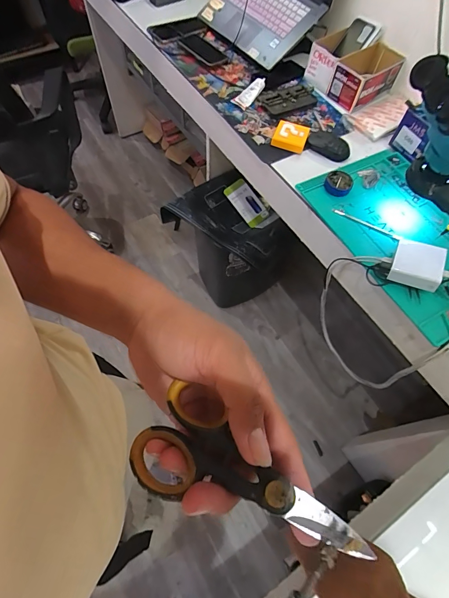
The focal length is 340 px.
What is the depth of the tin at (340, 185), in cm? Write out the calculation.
Edge pixels: (323, 183), (353, 183)
True size across the view ≈ 6.7 cm
Size in pixels = 353 - 323 = 30 px
Depth = focal length * true size / size in pixels = 340 * 6.7 / 30 = 75.9 cm
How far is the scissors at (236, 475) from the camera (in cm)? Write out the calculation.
Edge pixels: (168, 393), (376, 558)
True size across the view ≈ 15.1 cm
Size in pixels = sqrt((376 - 168)^2 + (558 - 393)^2) = 265 px
Depth = focal length * true size / size in pixels = 340 * 15.1 / 265 = 19.4 cm
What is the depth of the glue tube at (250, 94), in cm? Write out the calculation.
Edge pixels: (234, 104), (265, 78)
True size across the view ≈ 10.7 cm
Size in pixels = sqrt((265 - 234)^2 + (104 - 78)^2) = 40 px
Depth = focal length * true size / size in pixels = 340 * 10.7 / 40 = 90.9 cm
